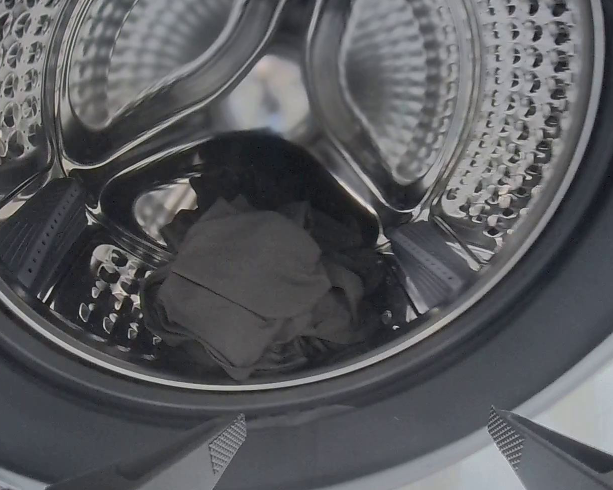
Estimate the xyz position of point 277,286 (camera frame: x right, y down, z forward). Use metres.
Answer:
(-0.019, 0.026, 0.168)

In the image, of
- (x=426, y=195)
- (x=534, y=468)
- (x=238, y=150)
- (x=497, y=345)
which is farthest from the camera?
(x=426, y=195)

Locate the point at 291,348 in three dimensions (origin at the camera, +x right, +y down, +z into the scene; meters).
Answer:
(-0.013, 0.078, 0.191)

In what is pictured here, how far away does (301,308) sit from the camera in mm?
177

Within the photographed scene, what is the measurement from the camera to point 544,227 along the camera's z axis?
105 mm

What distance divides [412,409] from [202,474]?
0.398ft

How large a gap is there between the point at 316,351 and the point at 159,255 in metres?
0.270

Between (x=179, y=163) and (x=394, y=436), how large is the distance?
32.3cm

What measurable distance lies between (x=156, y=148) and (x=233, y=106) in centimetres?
9.6

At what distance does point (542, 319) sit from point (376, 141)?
265 millimetres

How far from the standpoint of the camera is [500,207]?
9.45 inches

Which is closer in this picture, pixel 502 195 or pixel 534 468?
pixel 534 468

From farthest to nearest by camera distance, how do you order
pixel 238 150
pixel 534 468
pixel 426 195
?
pixel 426 195 → pixel 238 150 → pixel 534 468

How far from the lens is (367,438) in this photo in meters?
0.126

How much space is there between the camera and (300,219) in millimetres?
177

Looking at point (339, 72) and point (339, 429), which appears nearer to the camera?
point (339, 429)

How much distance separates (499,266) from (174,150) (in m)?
0.318

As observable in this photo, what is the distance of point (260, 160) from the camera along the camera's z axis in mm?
291

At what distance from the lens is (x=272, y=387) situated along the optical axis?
159 millimetres

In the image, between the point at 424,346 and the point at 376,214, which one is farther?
the point at 376,214

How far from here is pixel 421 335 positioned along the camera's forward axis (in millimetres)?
158

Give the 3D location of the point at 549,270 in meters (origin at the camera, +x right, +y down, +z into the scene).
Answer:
(0.126, 0.009, 0.099)

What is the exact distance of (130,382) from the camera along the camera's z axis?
128mm
